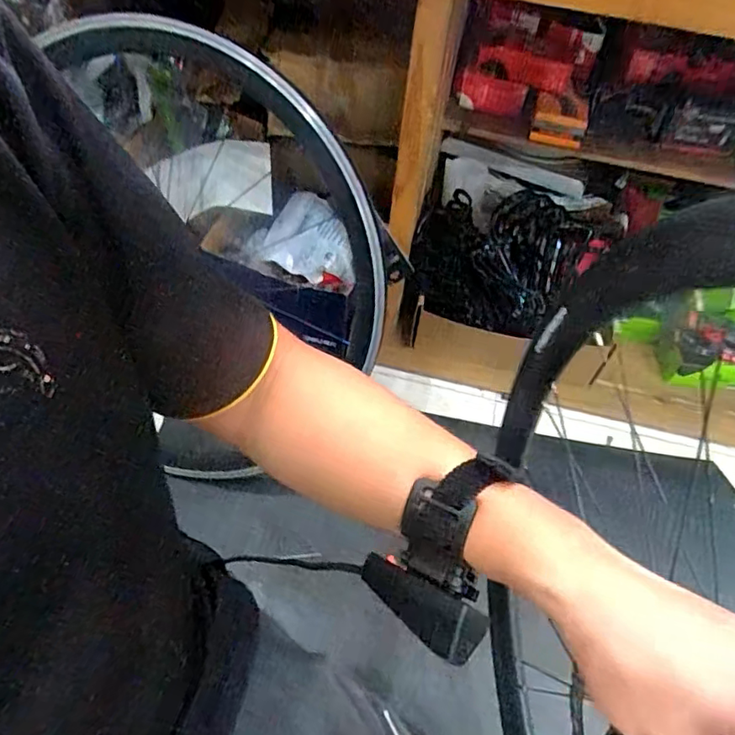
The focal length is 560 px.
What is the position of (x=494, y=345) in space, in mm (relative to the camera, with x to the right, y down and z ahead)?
(204, -36, 900)

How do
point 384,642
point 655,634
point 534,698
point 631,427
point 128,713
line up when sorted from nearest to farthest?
point 655,634 < point 128,713 < point 534,698 < point 384,642 < point 631,427

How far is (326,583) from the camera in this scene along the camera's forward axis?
81.5cm

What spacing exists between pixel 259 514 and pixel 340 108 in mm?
635

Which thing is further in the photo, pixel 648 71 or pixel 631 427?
pixel 631 427

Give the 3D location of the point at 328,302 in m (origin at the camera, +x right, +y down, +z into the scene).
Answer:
(-0.055, -0.091, 0.789)

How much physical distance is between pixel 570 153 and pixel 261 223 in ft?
1.65

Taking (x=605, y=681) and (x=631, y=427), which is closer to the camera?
(x=605, y=681)

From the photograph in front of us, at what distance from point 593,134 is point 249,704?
2.846 feet

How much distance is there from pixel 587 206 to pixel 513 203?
210 mm

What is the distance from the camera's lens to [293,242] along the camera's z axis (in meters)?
0.84

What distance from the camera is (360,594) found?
0.81 m

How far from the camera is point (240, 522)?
2.886 feet

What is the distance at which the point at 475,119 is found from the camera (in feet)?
2.85

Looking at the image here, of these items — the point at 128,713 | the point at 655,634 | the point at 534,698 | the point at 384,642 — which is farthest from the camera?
the point at 384,642

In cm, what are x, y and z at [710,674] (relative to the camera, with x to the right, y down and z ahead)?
(13.3, 11.9, 21.8)

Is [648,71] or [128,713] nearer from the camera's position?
[128,713]

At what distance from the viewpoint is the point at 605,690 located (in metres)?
0.23

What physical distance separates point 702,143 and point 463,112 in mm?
376

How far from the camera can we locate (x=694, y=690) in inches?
8.54

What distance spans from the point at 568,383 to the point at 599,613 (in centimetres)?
77.9

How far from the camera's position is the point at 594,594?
0.24m

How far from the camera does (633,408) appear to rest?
3.273 ft
